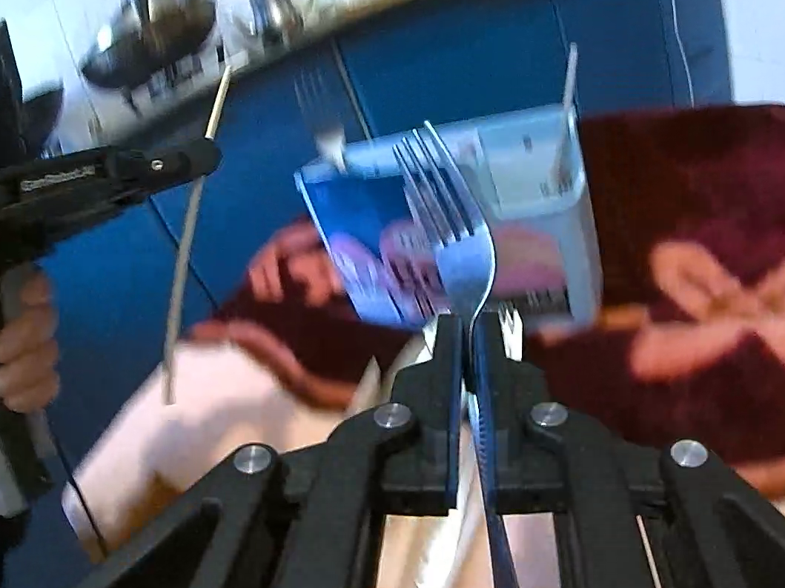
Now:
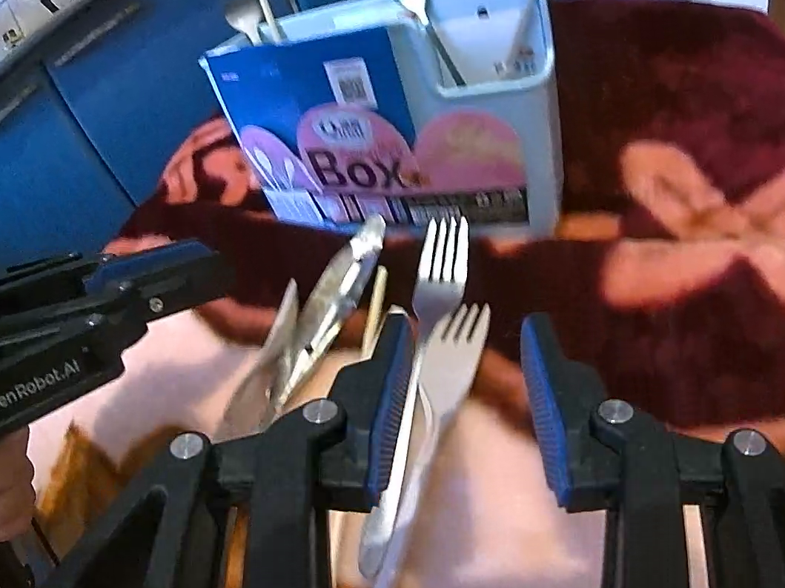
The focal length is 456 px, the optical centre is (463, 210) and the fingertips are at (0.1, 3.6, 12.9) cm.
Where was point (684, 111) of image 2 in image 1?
[706, 208]
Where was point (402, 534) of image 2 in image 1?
[457, 559]
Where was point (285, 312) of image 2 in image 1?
[366, 384]
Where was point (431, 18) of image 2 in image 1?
[485, 152]
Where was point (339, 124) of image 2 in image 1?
[415, 238]
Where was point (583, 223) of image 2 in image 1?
[618, 314]
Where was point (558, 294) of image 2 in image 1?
[594, 371]
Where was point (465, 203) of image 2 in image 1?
[518, 301]
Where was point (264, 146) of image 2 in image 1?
[351, 254]
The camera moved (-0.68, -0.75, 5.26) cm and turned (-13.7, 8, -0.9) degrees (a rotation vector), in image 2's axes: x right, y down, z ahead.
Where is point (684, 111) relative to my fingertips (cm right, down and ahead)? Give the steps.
In image 1: (706, 208)
Lens distortion: too large to triangulate
Depth by eye ≈ 27.7 cm
Right of the camera ≈ 14.9 cm
Down from the camera ≈ -6.7 cm
Offset = (right, down, depth) - fingertips = (14.9, -6.7, 27.7) - (0.1, 3.6, 12.9) = (14.8, -10.3, 14.8) cm
Would the fingertips close on that exact spot? no
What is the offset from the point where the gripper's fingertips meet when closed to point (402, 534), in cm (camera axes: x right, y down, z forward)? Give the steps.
In image 1: (457, 559)
Lens distortion: too large to triangulate
Depth by eye ≈ 13.7 cm
Right of the camera ≈ -2.3 cm
Down from the camera ≈ 12.1 cm
Offset = (right, down, depth) - fingertips = (-2.3, 12.1, 13.7) - (0.1, 3.6, 12.9) = (-2.4, 8.5, 0.8) cm
Would the fingertips close on that exact spot? no
